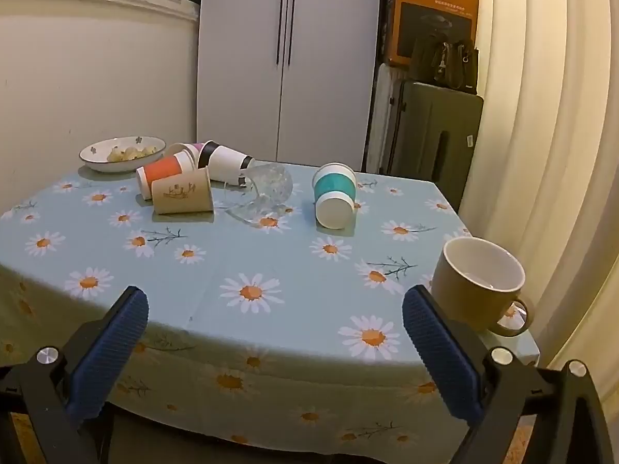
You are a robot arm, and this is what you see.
Q: To move the view from the brown mug @ (468,289) over to the orange cup @ (177,164), should the frame pan left or right?
A: Left
Q: Sweeping your gaze from the left side of the picture, which of the brown paper cup @ (186,192) or the brown mug @ (468,289) would you notice later?
A: The brown mug
Q: Sorting objects by depth in ascending order, with depth measured from the camera, which comes first, the orange cup @ (177,164) or the brown mug @ (468,289)?
A: The brown mug
Q: Which side edge, right or left, would the orange cup @ (177,164) leave the frame through if it took the shortest horizontal path out?
A: Left
Q: Towing the brown mug @ (468,289) and the orange cup @ (177,164) away from the lens together, is the brown mug @ (468,289) the trailing one?
A: Yes
